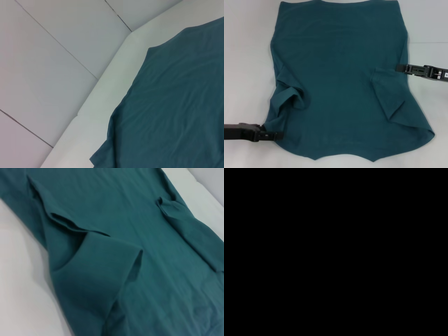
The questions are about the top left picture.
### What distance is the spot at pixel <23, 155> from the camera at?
32.7 inches.

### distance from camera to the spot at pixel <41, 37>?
36.6 inches.

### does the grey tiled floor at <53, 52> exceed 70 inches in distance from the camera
No.

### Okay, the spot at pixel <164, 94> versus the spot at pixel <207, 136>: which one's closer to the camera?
The spot at pixel <207, 136>.

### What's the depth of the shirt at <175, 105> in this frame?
19.0 inches.

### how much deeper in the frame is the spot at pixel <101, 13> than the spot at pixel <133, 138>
24.4 inches.

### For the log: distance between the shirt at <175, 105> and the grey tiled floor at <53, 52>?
25.7 inches.

